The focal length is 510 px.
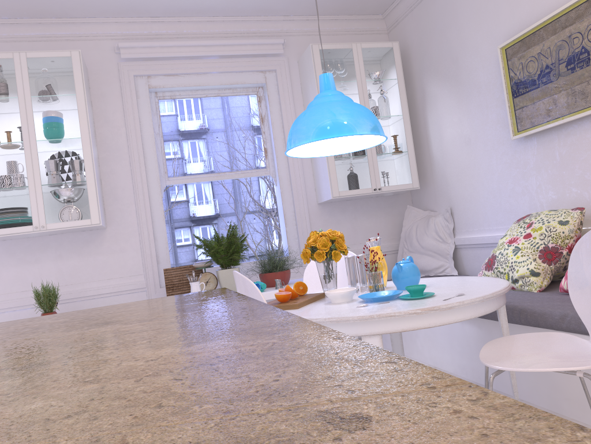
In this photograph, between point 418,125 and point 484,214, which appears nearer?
point 484,214

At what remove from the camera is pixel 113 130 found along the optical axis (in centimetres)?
418

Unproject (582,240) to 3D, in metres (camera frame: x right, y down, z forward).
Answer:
(1.03, 0.07, 1.83)

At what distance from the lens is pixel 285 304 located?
7.58ft

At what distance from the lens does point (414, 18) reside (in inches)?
175

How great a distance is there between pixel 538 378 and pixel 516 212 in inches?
55.3

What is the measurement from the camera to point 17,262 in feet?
12.9

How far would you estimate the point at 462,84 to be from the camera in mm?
3912

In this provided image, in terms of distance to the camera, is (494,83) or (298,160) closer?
(494,83)

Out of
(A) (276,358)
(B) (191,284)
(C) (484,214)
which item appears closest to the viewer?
(A) (276,358)

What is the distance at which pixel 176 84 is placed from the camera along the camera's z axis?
438 centimetres

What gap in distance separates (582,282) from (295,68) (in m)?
3.39

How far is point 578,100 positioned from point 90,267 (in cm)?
357

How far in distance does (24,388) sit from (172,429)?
0.22 m

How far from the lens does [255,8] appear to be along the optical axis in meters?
4.36

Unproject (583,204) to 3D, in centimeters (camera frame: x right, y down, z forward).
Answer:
(166, -10, 296)

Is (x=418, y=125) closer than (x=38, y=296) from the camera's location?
No

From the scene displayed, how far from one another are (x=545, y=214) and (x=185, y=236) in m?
5.54

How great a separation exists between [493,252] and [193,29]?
307 cm

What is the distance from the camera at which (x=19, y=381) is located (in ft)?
1.47

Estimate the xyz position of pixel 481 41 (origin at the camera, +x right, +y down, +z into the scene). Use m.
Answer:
(1.32, -1.28, 3.64)

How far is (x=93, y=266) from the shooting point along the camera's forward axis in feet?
13.4

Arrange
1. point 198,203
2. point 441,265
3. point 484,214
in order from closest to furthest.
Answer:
point 484,214 → point 441,265 → point 198,203
